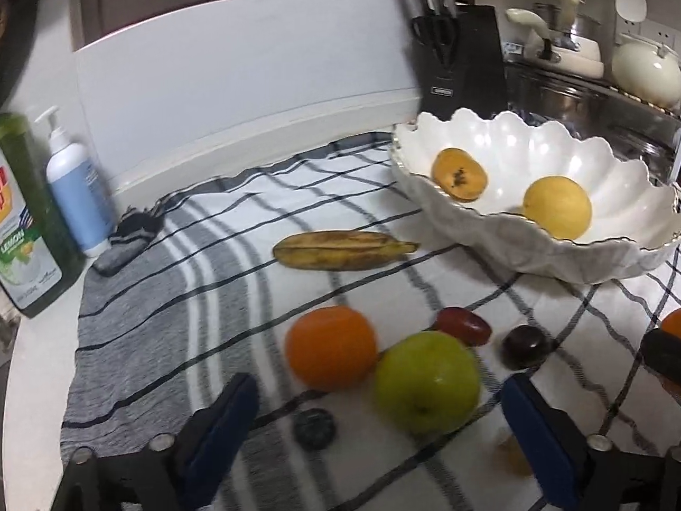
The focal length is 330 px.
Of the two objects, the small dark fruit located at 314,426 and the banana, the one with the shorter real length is the small dark fruit.
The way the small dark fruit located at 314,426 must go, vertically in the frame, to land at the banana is up.
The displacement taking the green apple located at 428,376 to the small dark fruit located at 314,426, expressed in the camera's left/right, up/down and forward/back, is 5.0 cm left, 2.9 cm down and 1.4 cm forward.
